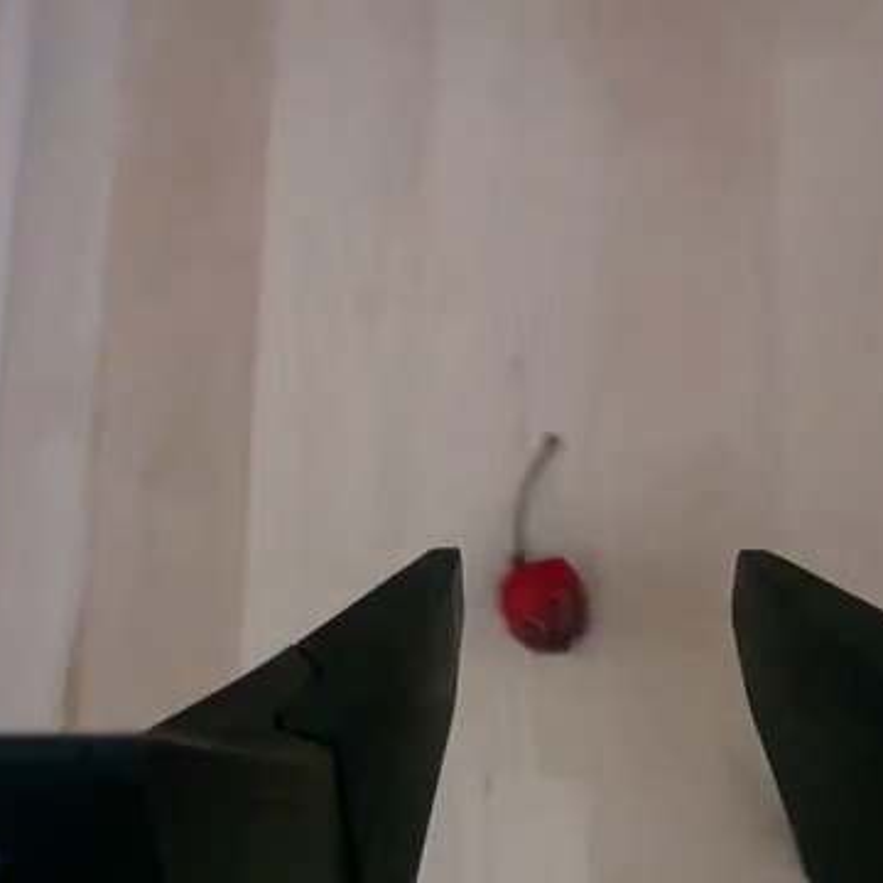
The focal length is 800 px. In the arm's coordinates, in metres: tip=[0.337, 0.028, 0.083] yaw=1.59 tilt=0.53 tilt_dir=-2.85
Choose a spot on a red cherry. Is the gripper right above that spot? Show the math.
Red cherry: pixel (543, 602)
Spot straight below the gripper: (632, 582)
Error right in the picture ≈ -0.020 m
Error up in the picture ≈ -0.005 m
Picture right, in the arm's axes = (cos(yaw), sin(yaw)) = (cos(1.59), sin(1.59)) = (-0.019, 1.000)
Picture up, in the arm's axes = (-sin(yaw), cos(yaw)) = (-1.000, -0.019)
Move = error right × picture right + error up × picture up = -0.020 × (-0.019, 1.000) + (-0.005) × (-1.000, -0.019) = (0.005, -0.020) m
Goal = tip + move = (0.337, 0.028) + (0.005, -0.020) = (0.342, 0.008) m
Length of the move = √(0.005² + (-0.020)²) = 0.021 m
Lined up (within 0.02 m)? 0.021 ≥ 0.02, so no
